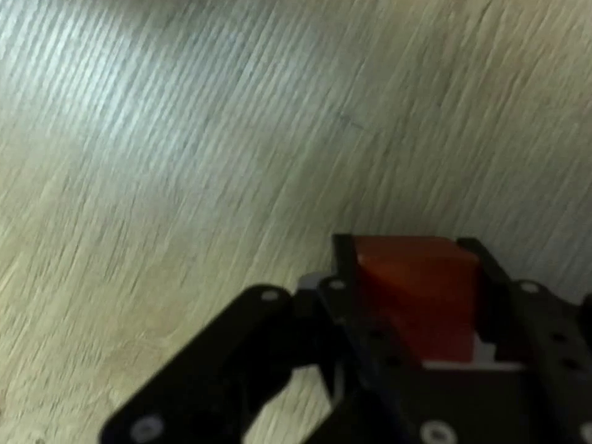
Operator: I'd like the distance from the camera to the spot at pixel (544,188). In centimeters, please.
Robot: 17.8
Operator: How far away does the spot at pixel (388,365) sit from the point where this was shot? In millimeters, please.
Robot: 86
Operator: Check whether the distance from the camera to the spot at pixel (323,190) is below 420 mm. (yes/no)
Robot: Yes
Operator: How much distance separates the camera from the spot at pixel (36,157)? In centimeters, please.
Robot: 18.8
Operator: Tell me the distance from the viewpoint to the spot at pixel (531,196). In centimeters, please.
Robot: 17.8
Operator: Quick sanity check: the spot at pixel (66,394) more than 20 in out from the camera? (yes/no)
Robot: No
